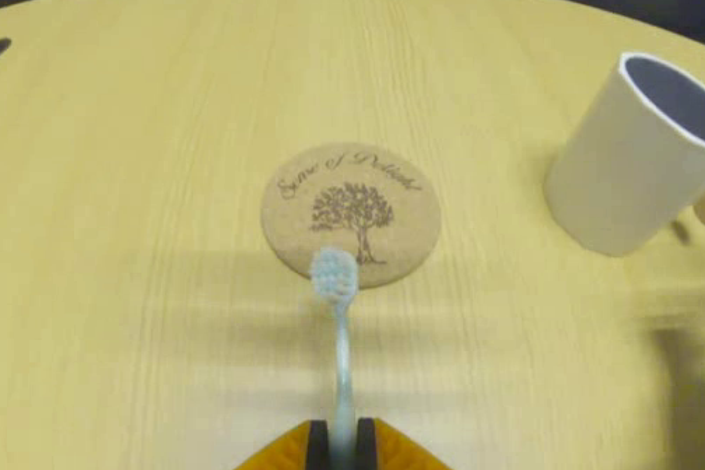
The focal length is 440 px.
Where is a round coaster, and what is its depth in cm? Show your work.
Pixel: (346, 199)
Edge pixels: (263, 194), (438, 232)
Span in pixels = sqrt((438 - 263)^2 + (232 - 194)^2) = 179 px
True span ≈ 9.5 cm
Depth = focal length * true span / span in pixels = 440 * 9.5 / 179 = 23.4 cm
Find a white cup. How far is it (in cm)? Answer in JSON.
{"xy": [656, 143], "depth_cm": 15.5}
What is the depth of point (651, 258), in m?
0.225
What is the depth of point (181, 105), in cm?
27.2
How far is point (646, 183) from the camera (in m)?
0.173
